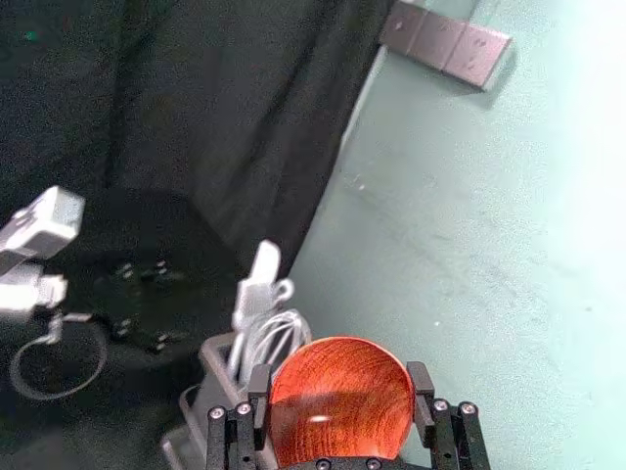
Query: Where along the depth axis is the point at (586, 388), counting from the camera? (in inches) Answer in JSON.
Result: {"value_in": 24.8}
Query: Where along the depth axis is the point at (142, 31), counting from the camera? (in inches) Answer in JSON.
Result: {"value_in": 25.8}
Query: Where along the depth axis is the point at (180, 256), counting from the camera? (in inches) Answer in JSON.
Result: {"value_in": 28.3}
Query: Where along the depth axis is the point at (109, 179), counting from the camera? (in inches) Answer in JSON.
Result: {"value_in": 31.5}
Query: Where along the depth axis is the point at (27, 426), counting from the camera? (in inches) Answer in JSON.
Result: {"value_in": 15.1}
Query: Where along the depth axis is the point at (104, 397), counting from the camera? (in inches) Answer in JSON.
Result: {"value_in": 17.3}
